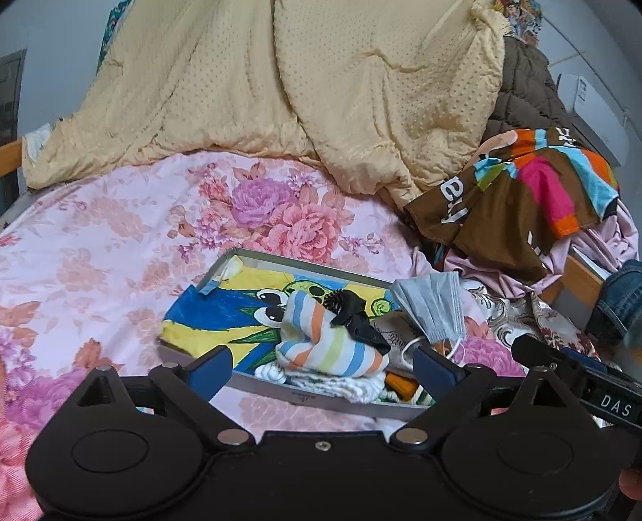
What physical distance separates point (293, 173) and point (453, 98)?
44.1 cm

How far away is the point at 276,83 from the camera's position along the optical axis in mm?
705

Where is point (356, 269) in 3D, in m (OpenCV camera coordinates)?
(0.065, 0.016, 0.550)

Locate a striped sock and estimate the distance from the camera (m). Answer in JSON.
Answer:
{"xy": [320, 342], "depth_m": 0.281}

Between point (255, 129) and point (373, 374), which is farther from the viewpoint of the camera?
point (255, 129)

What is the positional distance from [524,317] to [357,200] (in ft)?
1.38

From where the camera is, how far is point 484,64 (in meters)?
0.57

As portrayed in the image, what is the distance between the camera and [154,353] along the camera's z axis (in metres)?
0.30

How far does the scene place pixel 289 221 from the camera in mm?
585

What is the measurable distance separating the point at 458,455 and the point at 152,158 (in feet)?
2.27

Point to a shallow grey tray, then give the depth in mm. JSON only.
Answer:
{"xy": [255, 256], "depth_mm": 507}

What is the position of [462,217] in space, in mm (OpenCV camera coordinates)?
(310, -97, 612)

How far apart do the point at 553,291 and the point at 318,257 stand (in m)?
0.49

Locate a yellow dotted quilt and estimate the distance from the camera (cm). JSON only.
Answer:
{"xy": [320, 98], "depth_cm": 71.4}

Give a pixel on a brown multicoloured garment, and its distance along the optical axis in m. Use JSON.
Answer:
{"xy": [523, 199], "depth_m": 0.475}

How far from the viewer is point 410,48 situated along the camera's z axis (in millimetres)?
763

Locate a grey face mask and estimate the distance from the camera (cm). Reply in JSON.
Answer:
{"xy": [434, 309], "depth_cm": 33.0}

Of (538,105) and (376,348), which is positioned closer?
(376,348)

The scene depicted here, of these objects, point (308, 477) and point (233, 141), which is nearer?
point (308, 477)

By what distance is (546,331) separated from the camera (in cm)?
36.9

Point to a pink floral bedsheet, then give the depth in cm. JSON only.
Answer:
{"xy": [116, 224], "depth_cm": 40.4}

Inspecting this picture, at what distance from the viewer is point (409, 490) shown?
4.2 cm

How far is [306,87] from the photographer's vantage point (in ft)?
2.31
